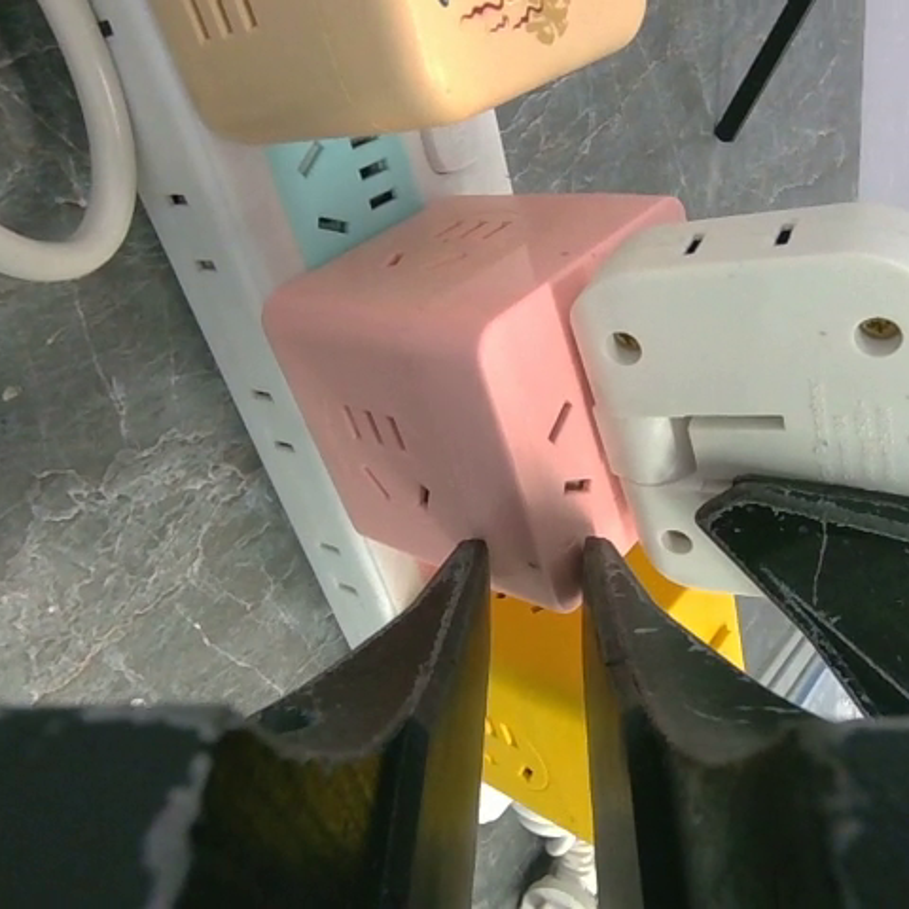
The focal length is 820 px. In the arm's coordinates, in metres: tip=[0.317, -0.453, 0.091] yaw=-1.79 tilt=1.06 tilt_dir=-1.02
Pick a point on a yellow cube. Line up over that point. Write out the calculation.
Yellow cube: at (298, 67)
Spot straight below the gripper: (331, 504)
Offset right in the image ≈ -0.036 m
Offset up in the image ≈ 0.078 m
Image right, in the arm's axes = (cos(yaw), sin(yaw)) = (cos(-1.79), sin(-1.79)) = (-0.217, -0.976)
Image up, in the arm's axes = (-sin(yaw), cos(yaw)) = (0.976, -0.217)
Move = offset right · image right + offset up · image up = -0.036 · (-0.217, -0.976) + 0.078 · (0.976, -0.217) = (0.084, 0.018) m
Goal = tip + move = (0.317, -0.453) + (0.084, 0.018) = (0.401, -0.435) m
Length of the move = √(0.084² + 0.018²) = 0.086 m
Already lined up (within 0.02 m)? 0.086 ≥ 0.02, so no
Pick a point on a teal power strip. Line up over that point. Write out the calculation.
Teal power strip: at (343, 178)
Spot straight below the gripper: (331, 504)
Offset right in the image ≈ -0.003 m
Offset up in the image ≈ 0.068 m
Image right, in the arm's axes = (cos(yaw), sin(yaw)) = (cos(-1.79), sin(-1.79)) = (-0.217, -0.976)
Image up, in the arm's axes = (-sin(yaw), cos(yaw)) = (0.976, -0.217)
Move = offset right · image right + offset up · image up = -0.003 · (-0.217, -0.976) + 0.068 · (0.976, -0.217) = (0.067, -0.012) m
Goal = tip + move = (0.317, -0.453) + (0.067, -0.012) = (0.384, -0.465) m
Length of the move = √(0.067² + (-0.012)²) = 0.068 m
Already lined up (within 0.02 m)? 0.068 ≥ 0.02, so no
